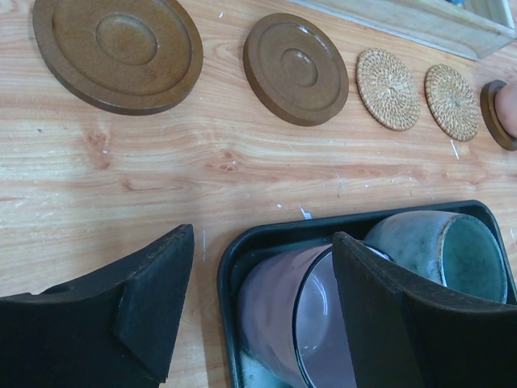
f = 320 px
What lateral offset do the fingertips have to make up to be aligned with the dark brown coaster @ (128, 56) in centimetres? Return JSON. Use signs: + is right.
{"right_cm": -9.9}

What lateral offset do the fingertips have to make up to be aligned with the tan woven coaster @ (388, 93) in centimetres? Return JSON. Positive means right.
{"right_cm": 13.5}

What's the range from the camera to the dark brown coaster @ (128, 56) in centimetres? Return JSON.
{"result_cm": 22.2}

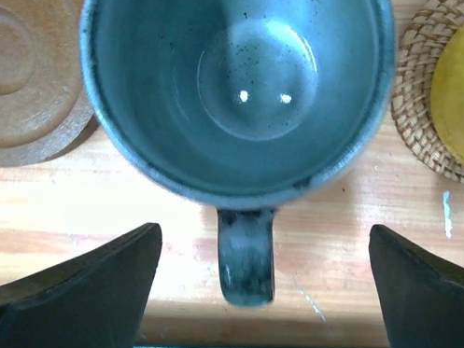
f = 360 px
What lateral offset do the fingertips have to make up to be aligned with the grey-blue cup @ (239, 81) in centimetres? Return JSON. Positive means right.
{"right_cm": -1.2}

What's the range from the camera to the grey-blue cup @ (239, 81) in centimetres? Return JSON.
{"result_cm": 16.6}

